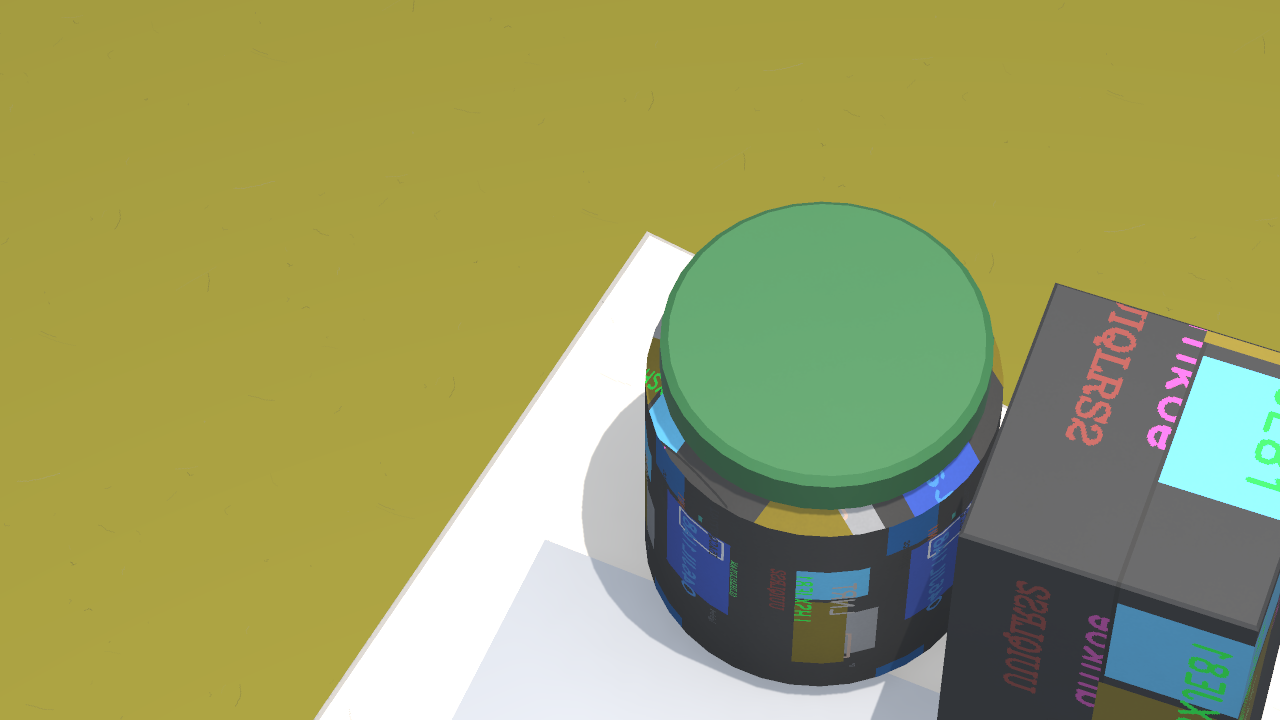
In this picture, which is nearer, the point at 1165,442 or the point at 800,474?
the point at 1165,442

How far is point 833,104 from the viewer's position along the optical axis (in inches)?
86.50

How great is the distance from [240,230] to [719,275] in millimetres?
1005

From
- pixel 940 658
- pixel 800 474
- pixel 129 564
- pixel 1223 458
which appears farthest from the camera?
pixel 129 564

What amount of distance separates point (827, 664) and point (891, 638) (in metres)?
0.018

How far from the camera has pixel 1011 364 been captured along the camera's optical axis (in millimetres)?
2126

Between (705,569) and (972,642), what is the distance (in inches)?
5.40

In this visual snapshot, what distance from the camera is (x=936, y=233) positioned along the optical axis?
216.1cm

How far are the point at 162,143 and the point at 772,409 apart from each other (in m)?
1.063

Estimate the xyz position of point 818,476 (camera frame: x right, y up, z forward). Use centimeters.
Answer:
(4.3, -2.8, 114.9)

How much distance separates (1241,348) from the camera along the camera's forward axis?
1.062 meters

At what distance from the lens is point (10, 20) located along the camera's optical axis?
2221mm

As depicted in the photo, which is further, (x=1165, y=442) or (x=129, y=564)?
(x=129, y=564)

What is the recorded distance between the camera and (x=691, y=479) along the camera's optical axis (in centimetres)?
117.0

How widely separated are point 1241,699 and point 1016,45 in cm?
118.1

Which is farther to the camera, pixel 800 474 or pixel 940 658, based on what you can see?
pixel 940 658

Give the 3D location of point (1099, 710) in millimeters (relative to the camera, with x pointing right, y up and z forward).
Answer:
(103, -79, 1081)

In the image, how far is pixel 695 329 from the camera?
3.837 feet

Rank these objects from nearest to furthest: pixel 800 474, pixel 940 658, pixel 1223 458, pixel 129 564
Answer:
pixel 1223 458
pixel 800 474
pixel 940 658
pixel 129 564

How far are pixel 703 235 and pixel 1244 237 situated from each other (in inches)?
9.56

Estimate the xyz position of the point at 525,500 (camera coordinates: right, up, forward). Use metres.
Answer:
(-0.030, -0.037, 1.267)

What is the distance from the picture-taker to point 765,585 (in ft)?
3.901

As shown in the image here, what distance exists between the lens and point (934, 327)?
1170 mm
